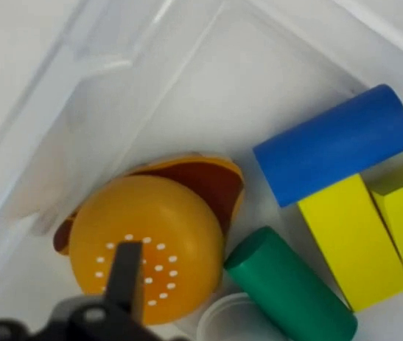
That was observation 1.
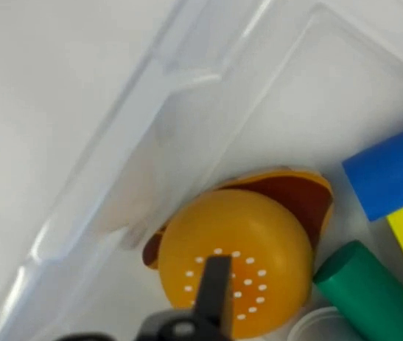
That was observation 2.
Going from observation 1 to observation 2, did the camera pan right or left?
left
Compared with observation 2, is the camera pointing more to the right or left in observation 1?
right
